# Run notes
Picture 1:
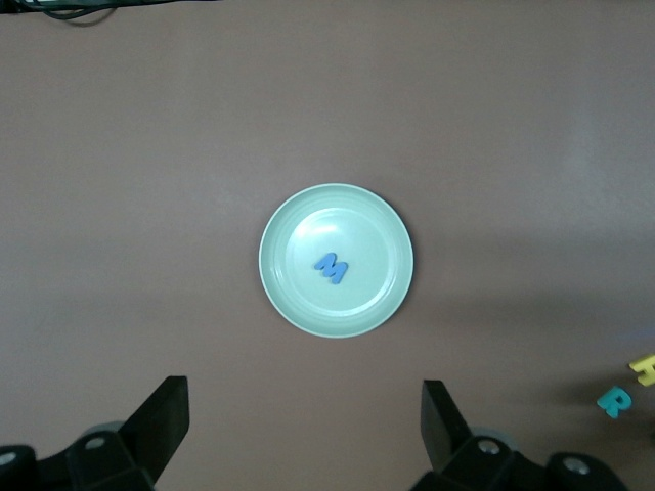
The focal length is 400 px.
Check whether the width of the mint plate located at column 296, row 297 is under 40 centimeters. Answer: Yes.
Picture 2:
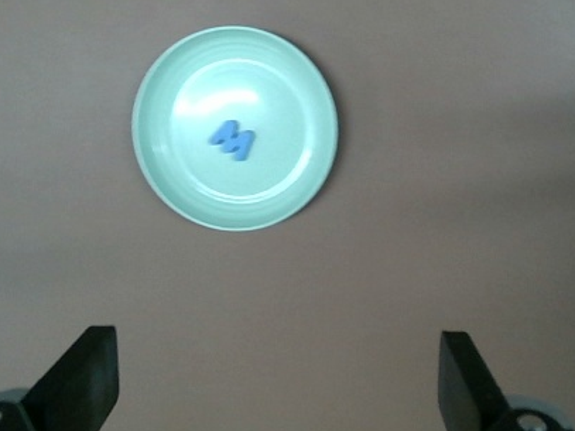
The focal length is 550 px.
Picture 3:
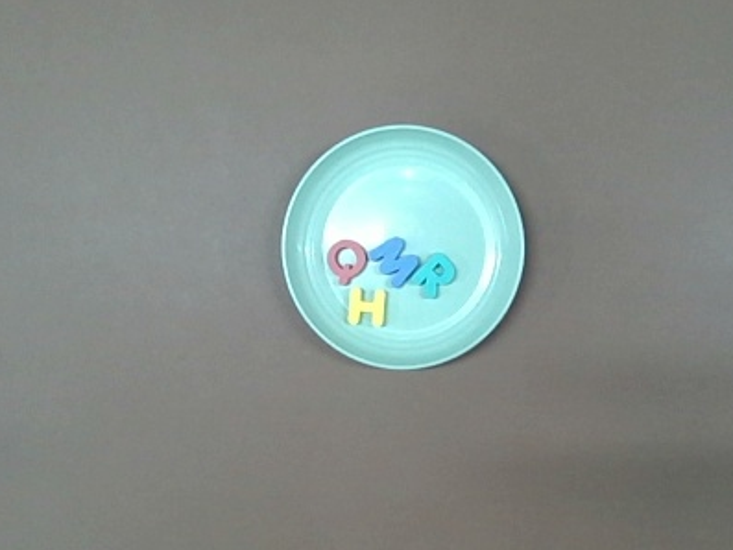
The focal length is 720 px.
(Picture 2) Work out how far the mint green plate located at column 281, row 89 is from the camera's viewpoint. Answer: ~54.3 centimeters.
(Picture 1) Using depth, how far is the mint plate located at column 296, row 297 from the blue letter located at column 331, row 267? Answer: ~6.3 centimeters.
